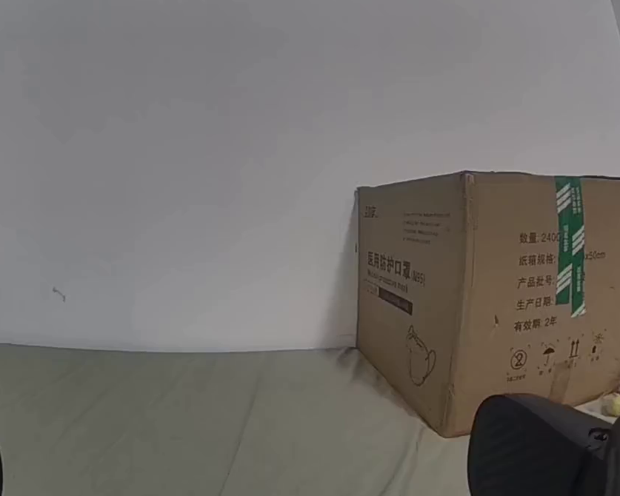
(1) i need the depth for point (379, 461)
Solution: It's about 26.2 inches away.
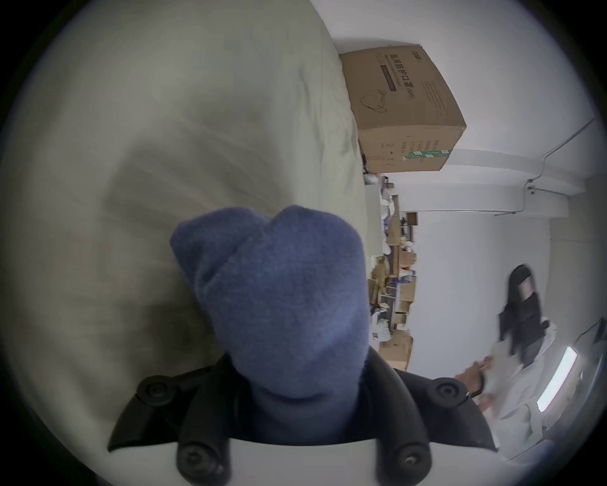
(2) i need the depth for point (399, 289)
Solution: It's about 99.9 inches away.
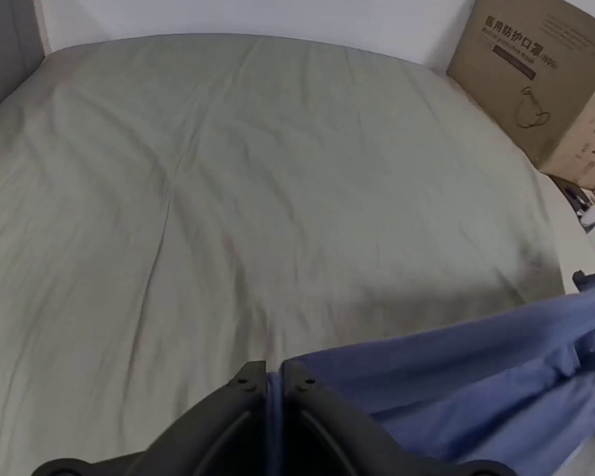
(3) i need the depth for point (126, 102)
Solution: It's about 17.6 inches away.
